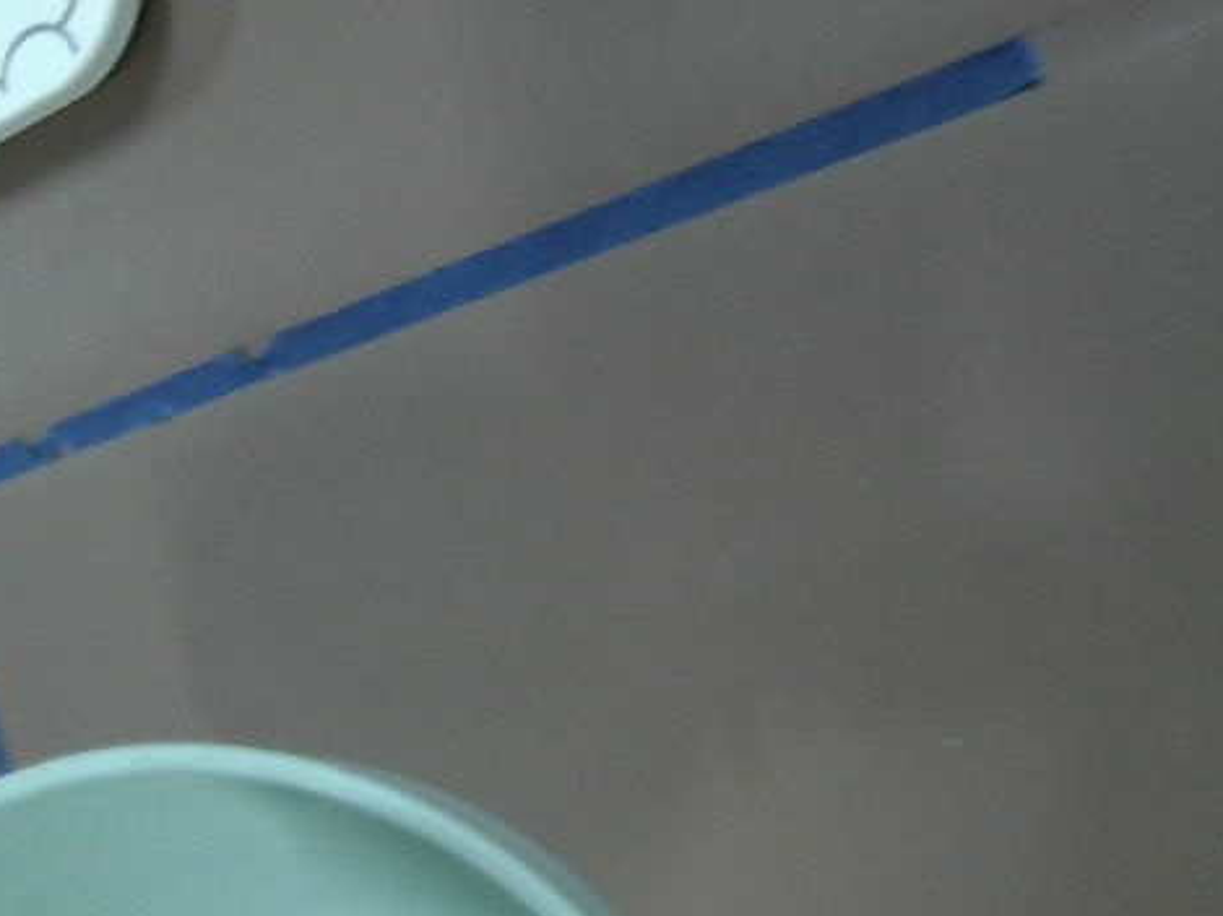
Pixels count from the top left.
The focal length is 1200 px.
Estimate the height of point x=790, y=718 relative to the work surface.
0 inches
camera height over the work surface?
10 inches
